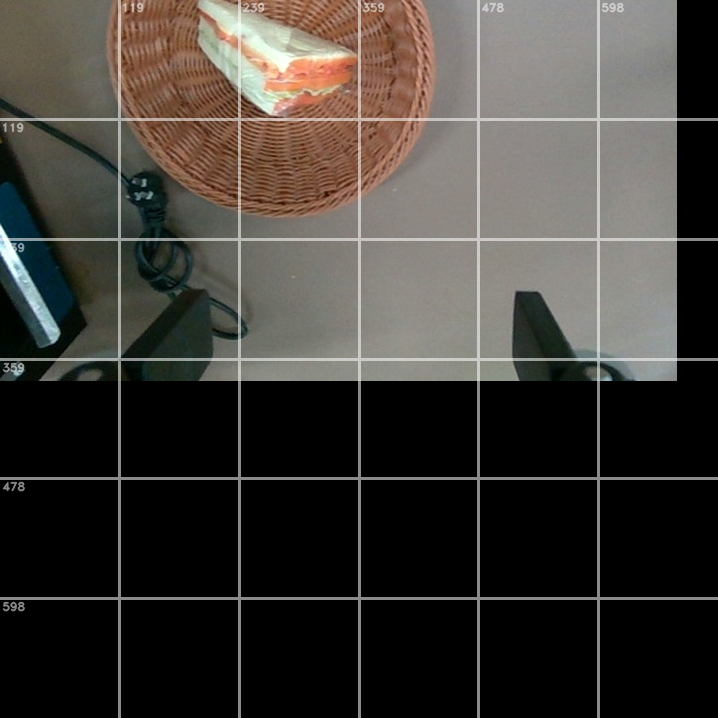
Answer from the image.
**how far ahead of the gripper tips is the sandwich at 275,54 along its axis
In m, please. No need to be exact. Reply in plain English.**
0.25 m forward.

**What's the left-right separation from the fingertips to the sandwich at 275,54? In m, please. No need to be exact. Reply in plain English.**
Maybe 0.09 m to the left.

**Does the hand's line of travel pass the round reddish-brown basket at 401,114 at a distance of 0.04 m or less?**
yes

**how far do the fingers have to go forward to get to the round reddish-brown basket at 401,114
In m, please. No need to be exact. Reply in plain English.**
The round reddish-brown basket at 401,114 is 0.33 m ahead.

